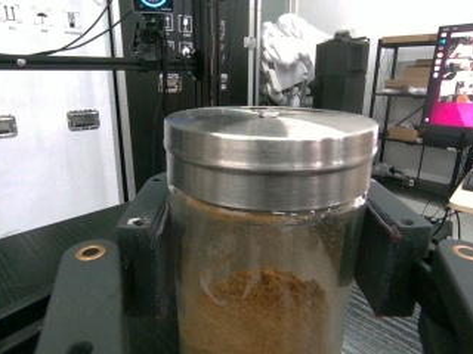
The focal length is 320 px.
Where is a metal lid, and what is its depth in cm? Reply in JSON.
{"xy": [278, 158], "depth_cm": 6.1}
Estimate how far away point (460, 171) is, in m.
2.470
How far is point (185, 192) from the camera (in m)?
0.072
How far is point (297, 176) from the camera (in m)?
0.062
